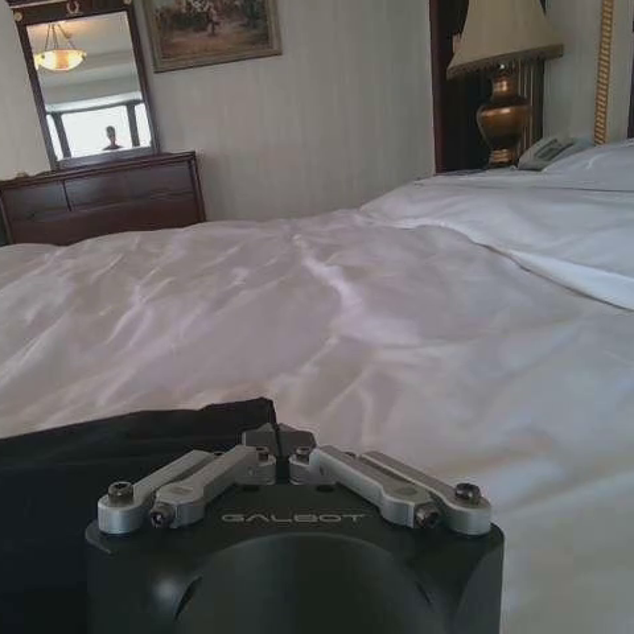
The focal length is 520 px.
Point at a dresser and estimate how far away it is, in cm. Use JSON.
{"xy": [152, 192], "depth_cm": 292.9}
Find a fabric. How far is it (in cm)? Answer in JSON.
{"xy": [474, 329], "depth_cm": 46.0}
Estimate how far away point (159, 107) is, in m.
3.250
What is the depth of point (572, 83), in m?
2.037
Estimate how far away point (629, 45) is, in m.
1.738
